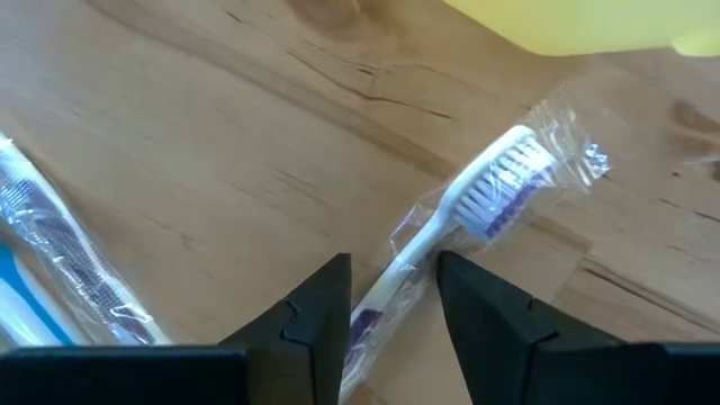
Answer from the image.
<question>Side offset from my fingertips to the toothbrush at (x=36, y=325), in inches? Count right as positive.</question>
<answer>-4.5</answer>
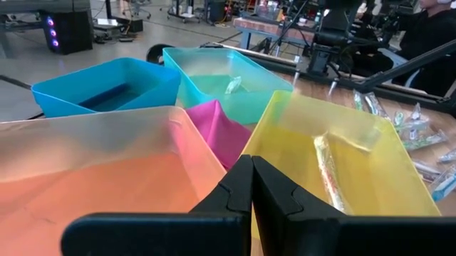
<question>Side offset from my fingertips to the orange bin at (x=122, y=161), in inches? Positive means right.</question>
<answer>-6.4</answer>
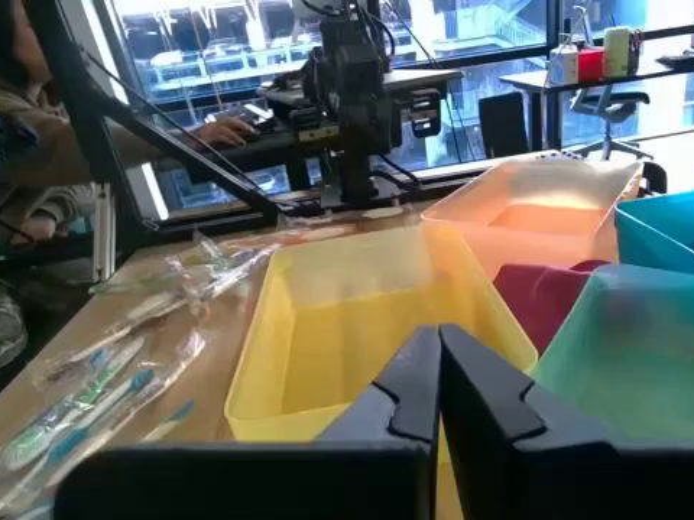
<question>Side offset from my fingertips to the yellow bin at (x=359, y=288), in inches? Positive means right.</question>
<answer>-2.2</answer>
